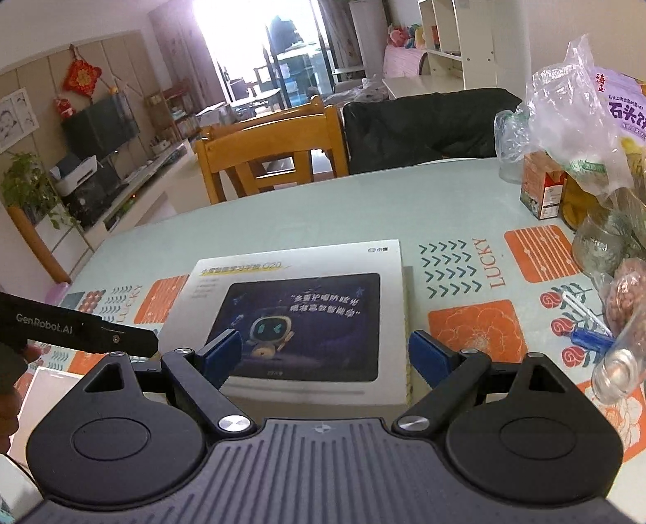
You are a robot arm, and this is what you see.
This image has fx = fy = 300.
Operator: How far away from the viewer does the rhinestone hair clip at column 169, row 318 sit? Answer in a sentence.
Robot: I can't see the rhinestone hair clip here.
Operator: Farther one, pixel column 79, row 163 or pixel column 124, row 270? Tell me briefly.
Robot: pixel column 79, row 163
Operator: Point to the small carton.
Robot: column 544, row 189
